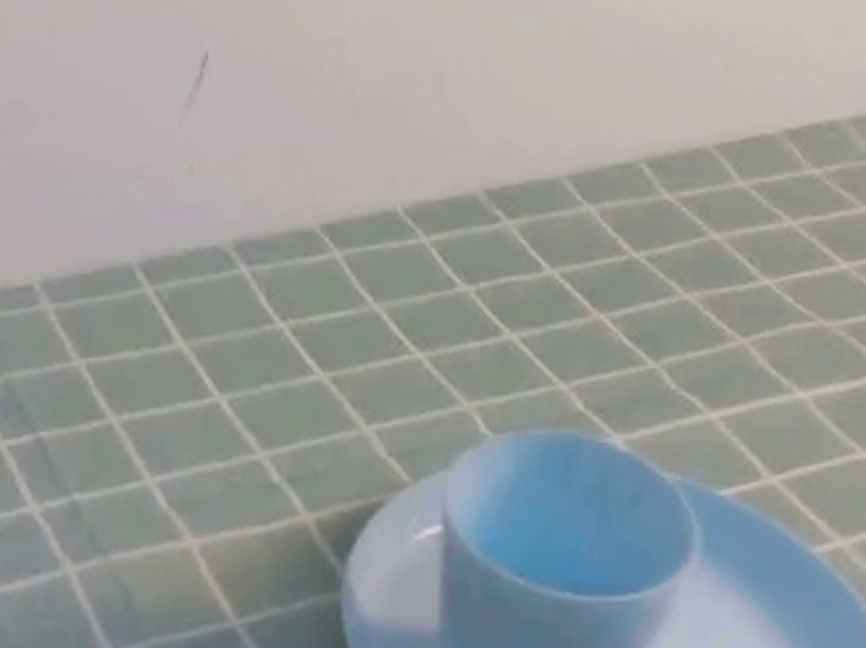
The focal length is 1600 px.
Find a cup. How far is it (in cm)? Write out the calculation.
Position in the image: (567, 536)
Endpoints: (443, 537), (646, 642)
Apparent span = sqrt((646 - 443)^2 + (642 - 537)^2) = 229 px
Real span: about 6.7 cm
Depth = focal length * real span / apparent span = 1600 * 6.7 / 229 = 46.8 cm
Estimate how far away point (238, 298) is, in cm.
68.0
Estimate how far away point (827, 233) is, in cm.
75.9
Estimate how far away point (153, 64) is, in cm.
63.6
